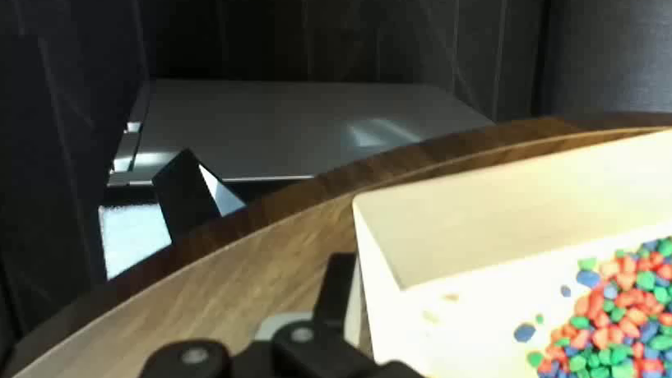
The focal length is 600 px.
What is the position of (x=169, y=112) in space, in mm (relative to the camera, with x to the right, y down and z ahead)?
(-260, -120, 998)

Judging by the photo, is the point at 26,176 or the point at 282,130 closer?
the point at 282,130

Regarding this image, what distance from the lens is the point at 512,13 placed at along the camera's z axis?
1.294 meters

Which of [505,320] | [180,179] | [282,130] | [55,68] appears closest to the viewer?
[505,320]

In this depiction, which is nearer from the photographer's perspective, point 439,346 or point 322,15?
point 439,346

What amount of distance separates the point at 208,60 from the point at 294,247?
1.066 meters

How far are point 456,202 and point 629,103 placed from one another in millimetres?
1063

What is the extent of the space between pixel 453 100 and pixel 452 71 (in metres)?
0.179

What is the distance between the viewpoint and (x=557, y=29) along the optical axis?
4.121ft

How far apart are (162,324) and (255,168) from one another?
0.539 m

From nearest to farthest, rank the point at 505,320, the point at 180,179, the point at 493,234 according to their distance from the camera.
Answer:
the point at 493,234
the point at 505,320
the point at 180,179

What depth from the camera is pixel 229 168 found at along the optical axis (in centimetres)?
75.9

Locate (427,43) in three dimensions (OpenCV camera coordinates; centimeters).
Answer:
(19.8, -31.3, 128.9)

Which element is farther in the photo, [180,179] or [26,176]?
[26,176]

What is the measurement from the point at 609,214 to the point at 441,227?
0.053 m

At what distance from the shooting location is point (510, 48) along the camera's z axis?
132.0 cm

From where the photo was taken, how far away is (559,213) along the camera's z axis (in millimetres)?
188

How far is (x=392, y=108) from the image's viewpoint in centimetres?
106.1

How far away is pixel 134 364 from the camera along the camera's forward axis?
0.230 meters

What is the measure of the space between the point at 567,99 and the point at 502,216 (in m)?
1.142

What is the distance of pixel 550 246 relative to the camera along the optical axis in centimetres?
17.2

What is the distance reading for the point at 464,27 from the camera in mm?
1291

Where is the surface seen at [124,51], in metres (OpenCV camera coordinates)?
(-0.390, -0.258, 1.194)
